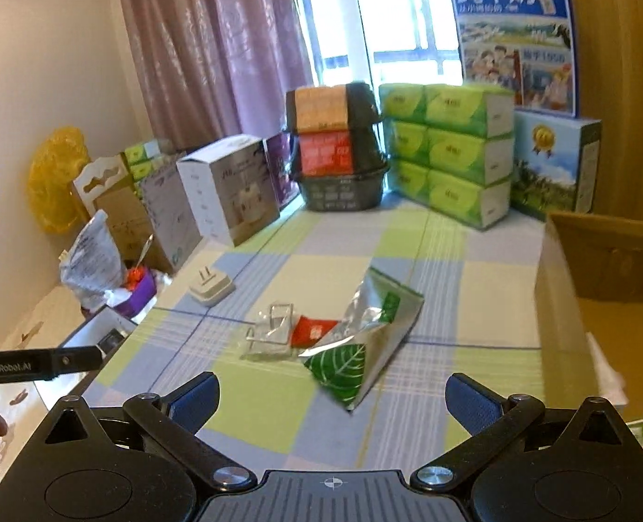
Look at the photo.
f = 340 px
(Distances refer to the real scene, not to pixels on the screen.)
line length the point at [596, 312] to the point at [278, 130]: 1.61 meters
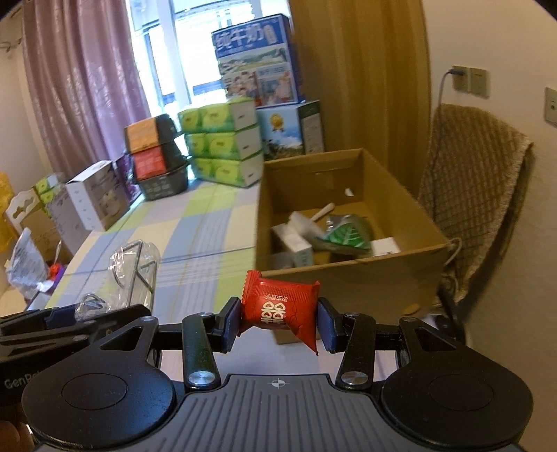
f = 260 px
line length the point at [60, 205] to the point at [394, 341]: 1.61 meters
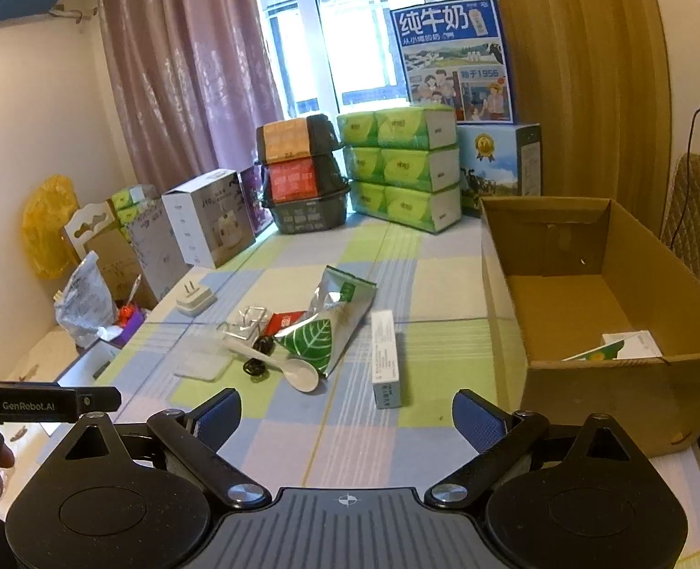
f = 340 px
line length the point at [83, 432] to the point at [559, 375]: 0.23 meters
